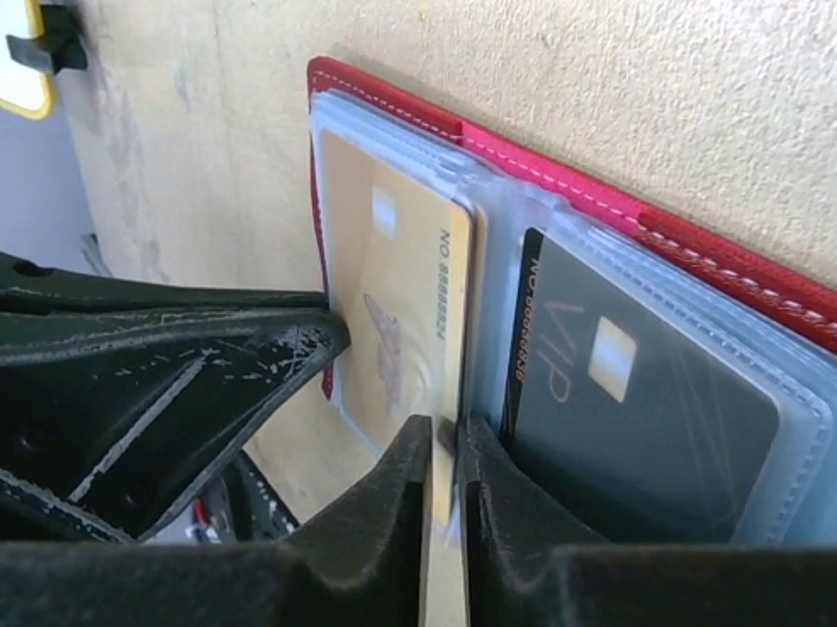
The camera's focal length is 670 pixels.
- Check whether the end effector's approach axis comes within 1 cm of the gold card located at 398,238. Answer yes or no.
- No
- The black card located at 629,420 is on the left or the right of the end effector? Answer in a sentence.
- To grasp the black card located at 629,420, the jaws have to slide right.
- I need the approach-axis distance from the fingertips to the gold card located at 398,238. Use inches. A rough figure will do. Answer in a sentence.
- The gripper's remaining advance to be level with the gold card located at 398,238 is 1 in.
